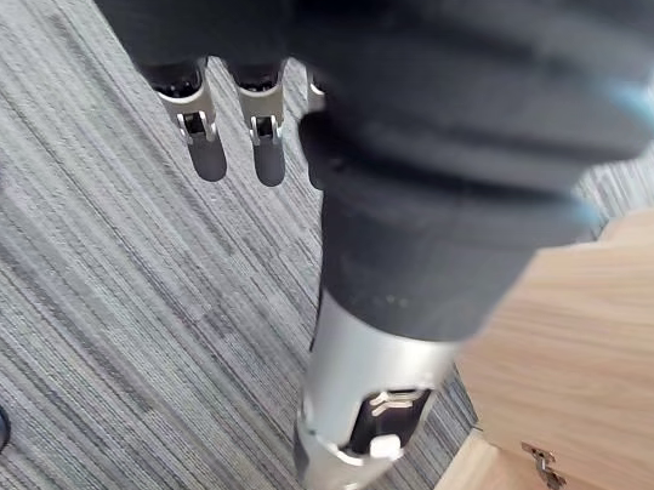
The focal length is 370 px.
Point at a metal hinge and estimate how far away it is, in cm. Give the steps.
Pixel: (553, 479)
Opposite edges: (534, 446), (560, 487)
Size in pixels = √((560 − 534)² + (487 − 446)²) = 49 px
True size ≈ 9.2 cm
Distance from the camera = focal length × true size ÷ size in pixels = 370 × 9.2 ÷ 49 = 69.5 cm
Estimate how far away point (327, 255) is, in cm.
8.0
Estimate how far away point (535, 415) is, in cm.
64.3
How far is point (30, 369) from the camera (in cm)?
47.5
